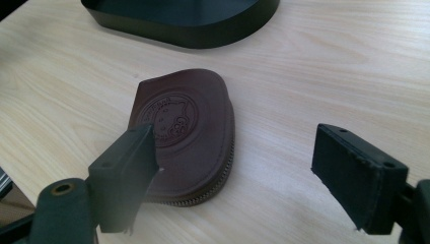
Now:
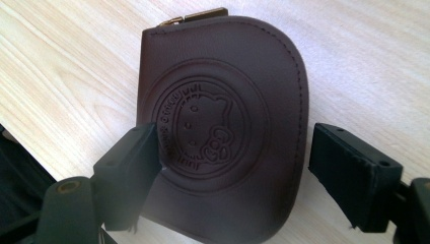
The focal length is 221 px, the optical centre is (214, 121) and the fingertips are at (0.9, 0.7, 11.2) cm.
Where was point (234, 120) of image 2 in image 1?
[188, 111]
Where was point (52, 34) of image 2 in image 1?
[76, 105]
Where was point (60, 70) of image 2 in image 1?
[74, 125]
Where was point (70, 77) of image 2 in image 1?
[81, 128]
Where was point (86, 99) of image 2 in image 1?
[89, 139]
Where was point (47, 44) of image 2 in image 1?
[70, 111]
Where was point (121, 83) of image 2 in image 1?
[118, 125]
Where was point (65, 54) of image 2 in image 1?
[81, 115]
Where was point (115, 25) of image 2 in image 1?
[121, 94]
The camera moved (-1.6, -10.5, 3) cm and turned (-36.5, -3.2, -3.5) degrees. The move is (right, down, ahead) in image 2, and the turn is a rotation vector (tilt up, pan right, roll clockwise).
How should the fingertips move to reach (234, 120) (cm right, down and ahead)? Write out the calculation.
Match in image 1: (188, 111)
Lens distortion: small
Corrected for the turn = (188, 111) rotated by (36.5, 3.2, 3.5) degrees = (201, -60)
Disparity in y = -60 - 120 = -180 px
Pixels from centre = -60 - 121 = -181 px
Depth = (focal length * move down - pixels from centre * move ahead) / disparity = (221 * (-10.5) - (-181) * 3) / (-180) = (-2320.5 - (-543)) / (-180) = -1777.5 / (-180) = 9.9 cm
Right of the camera = (x - centre x) * depth / focal length = (234 - 214) * 9.9 / 221 = 0.9 cm
Down from the camera = (y - centre y) * depth / focal length = (120 - 121) * 9.9 / 221 = 0.0 cm
Offset = (right, down, depth) - fingertips = (0.9, 0.0, 9.9) - (0.9, 0.7, 11.2) = (0.0, -0.7, -1.3) cm
Between the fingers? maybe
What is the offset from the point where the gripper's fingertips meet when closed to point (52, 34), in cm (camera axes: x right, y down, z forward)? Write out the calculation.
Match in image 1: (76, 105)
Lens distortion: small
Corrected for the turn = (76, 105) rotated by (36.5, 3.2, 3.5) degrees = (59, -76)
Disparity in y = -76 - 34 = -110 px
Pixels from centre = -76 - 121 = -197 px
Depth = (focal length * move down - pixels from centre * move ahead) / disparity = (221 * (-10.5) - (-197) * 3) / (-110) = (-2320.5 - (-591)) / (-110) = -1729.5 / (-110) = 15.7 cm
Right of the camera ~ -11.7 cm
Down from the camera ~ -6.3 cm
Offset = (right, down, depth) - fingertips = (-11.7, -6.3, 15.7) - (0.9, 0.7, 11.2) = (-12.6, -7.0, 4.5) cm
Between the fingers? no
